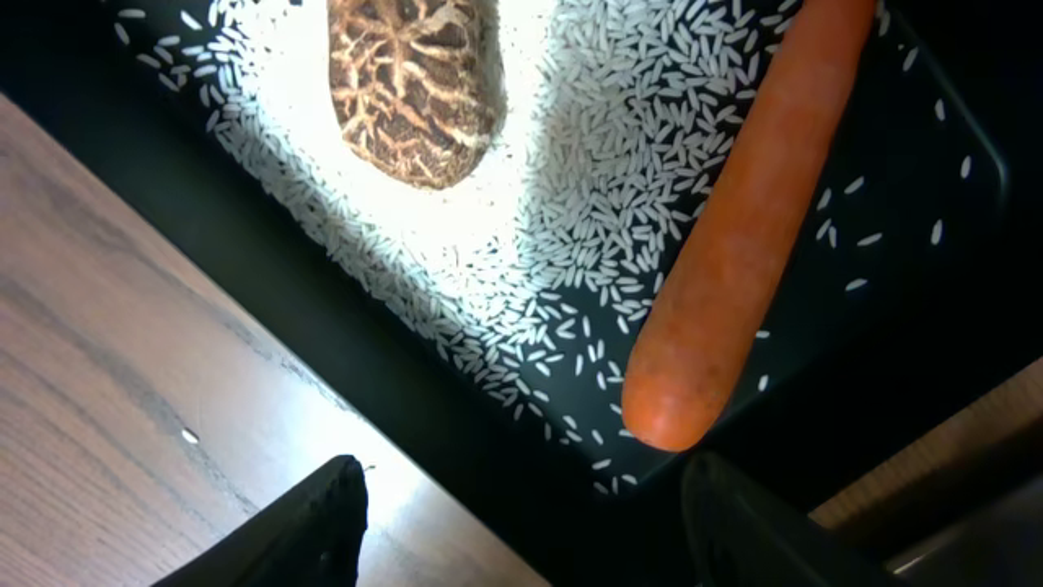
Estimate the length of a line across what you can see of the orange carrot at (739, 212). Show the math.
True span ~ 2.5 cm
Endpoints: (707, 199), (796, 237)
Span in pixels = sqrt((796 - 707)**2 + (237 - 199)**2) = 97 px
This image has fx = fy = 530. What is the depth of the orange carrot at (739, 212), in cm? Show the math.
Distance = focal length * true span / span in pixels = 530 * 2.5 / 97 = 13.7 cm
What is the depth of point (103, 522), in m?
0.203
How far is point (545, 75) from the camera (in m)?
0.150
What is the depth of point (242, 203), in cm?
15.6
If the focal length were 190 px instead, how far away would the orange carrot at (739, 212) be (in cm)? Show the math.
Distance = focal length * true span / span in pixels = 190 * 2.5 / 97 = 4.9 cm
